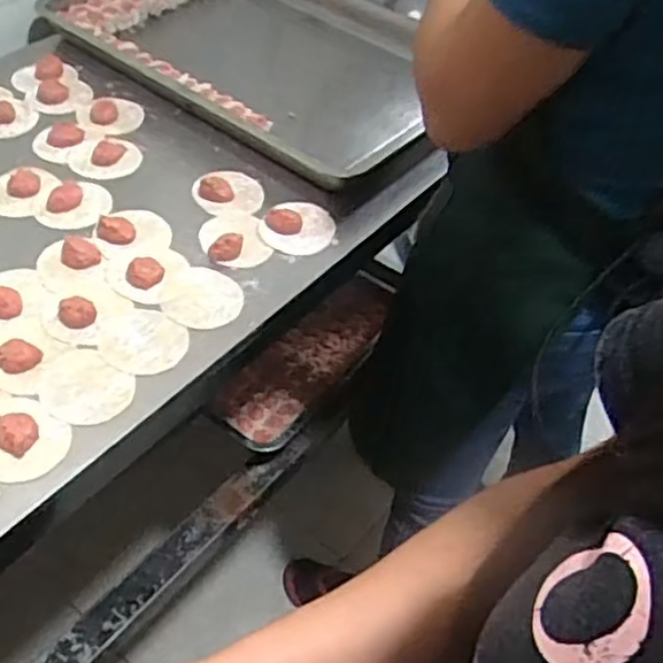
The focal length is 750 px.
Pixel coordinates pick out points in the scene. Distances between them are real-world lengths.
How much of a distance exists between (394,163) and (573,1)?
1.319 feet

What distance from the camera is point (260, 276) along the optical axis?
2.566ft

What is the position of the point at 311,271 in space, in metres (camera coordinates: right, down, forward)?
(-0.021, -0.063, 0.793)

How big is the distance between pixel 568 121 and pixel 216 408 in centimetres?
64.4

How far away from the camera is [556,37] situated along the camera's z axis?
517 millimetres

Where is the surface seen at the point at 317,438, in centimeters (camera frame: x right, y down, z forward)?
(-2.1, 15.2, 107.3)

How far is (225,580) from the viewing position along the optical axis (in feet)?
4.361

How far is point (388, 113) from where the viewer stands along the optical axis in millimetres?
1014

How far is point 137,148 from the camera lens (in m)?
0.908

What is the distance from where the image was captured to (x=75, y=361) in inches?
26.80

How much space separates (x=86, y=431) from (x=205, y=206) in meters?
0.323

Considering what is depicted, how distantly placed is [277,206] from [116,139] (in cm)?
23.8

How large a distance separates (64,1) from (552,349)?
84.5 cm

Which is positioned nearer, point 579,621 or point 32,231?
point 579,621

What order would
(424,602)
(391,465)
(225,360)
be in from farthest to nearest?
(391,465) > (225,360) > (424,602)

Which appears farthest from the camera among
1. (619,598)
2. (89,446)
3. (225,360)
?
(225,360)

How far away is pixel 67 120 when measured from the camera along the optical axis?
0.936 m

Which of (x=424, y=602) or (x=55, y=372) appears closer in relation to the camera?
(x=424, y=602)

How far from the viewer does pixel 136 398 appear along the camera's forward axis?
0.665 meters

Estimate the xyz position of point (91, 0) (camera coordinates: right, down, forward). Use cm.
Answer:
(-36.0, -49.7, 109.0)

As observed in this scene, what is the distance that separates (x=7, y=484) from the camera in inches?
23.29

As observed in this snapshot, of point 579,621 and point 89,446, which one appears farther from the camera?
point 89,446

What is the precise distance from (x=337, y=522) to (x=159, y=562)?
542 mm
